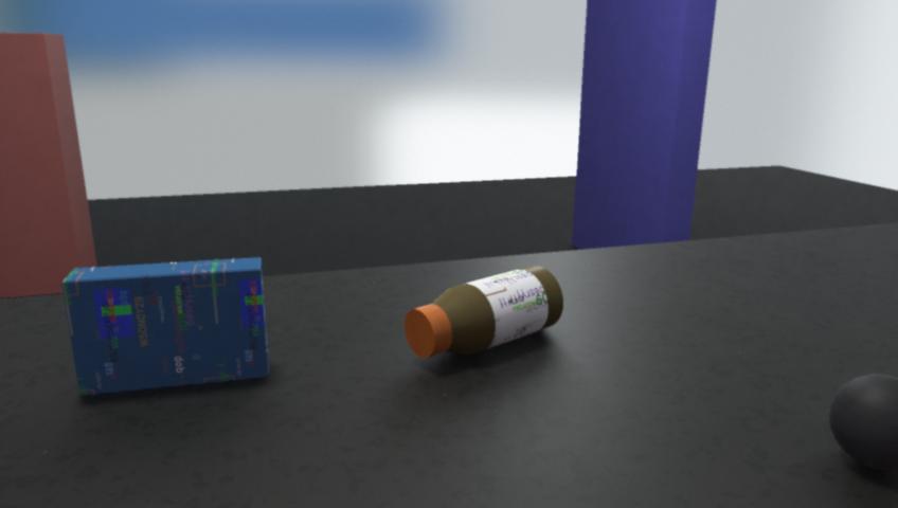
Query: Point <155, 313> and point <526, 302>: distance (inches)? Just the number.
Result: 8.6
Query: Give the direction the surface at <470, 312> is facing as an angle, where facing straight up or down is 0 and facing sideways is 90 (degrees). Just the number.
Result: 56
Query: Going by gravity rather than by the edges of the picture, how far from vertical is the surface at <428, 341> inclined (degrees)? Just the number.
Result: 0
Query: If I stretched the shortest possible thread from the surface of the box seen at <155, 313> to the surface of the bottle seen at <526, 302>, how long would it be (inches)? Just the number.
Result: 3.2
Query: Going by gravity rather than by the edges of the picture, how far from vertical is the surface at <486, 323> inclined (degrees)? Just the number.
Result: 12
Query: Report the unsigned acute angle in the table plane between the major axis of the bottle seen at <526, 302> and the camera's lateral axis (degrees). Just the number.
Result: 39
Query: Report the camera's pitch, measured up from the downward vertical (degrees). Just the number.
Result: 73
